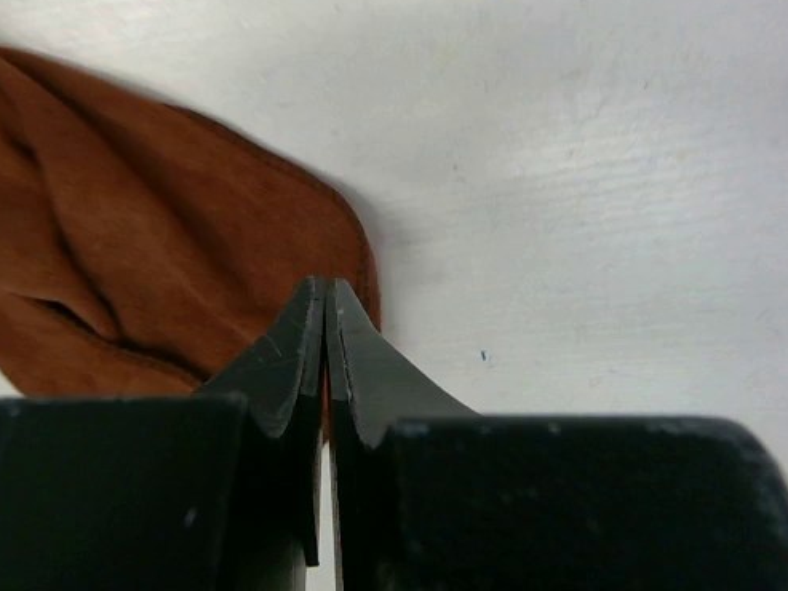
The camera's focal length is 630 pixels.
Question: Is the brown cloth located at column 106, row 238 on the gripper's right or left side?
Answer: Left for the brown cloth located at column 106, row 238.

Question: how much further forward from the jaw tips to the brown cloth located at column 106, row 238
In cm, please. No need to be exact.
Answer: Still 6 centimeters.

